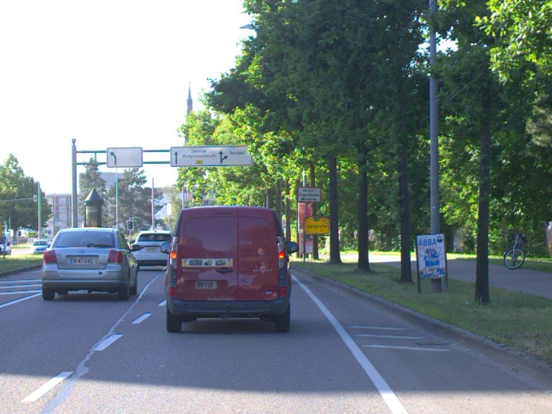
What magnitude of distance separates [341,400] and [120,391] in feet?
6.83

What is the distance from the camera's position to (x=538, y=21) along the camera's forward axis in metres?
18.8

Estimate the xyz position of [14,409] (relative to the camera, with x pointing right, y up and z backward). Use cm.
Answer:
(-214, -165, -1389)

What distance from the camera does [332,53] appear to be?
3898cm

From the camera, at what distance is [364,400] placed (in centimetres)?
1489

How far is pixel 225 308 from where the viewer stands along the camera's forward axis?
2283cm

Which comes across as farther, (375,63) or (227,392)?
(375,63)

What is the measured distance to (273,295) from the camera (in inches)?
900

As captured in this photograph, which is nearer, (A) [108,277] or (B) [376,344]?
(B) [376,344]

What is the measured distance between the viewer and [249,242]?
2291cm

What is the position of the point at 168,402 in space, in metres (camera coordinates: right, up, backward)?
(-0.93, -1.67, -14.61)

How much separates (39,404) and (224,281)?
8.65m

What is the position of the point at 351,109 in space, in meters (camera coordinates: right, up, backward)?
(2.11, 2.71, -47.64)

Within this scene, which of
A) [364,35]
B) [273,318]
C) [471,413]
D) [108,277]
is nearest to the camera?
[471,413]

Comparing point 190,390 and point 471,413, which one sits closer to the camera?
point 471,413

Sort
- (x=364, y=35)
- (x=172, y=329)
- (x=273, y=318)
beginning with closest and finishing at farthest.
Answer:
(x=273, y=318)
(x=172, y=329)
(x=364, y=35)

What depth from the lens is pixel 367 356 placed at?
19652 millimetres

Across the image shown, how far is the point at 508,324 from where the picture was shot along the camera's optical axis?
23154mm

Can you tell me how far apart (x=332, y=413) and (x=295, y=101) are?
46.3 meters

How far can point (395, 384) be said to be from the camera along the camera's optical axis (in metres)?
16.3

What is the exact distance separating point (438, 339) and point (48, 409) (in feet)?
31.4

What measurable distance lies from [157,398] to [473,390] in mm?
2961

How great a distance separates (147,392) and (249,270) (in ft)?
24.6
